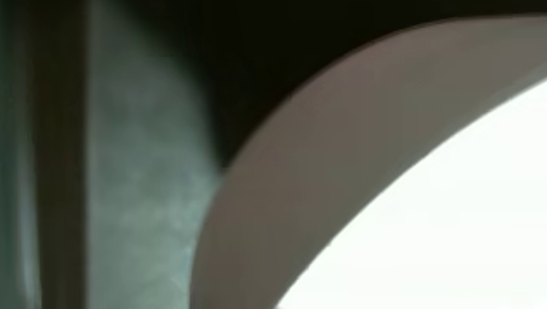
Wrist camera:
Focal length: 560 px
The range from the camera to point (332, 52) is 5.5 in.
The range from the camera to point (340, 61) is 5.5 in.
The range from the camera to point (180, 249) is 6.1 in.
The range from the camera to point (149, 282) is 6.3 in.
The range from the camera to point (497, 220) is 5.3 in.
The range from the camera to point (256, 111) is 5.6 in.
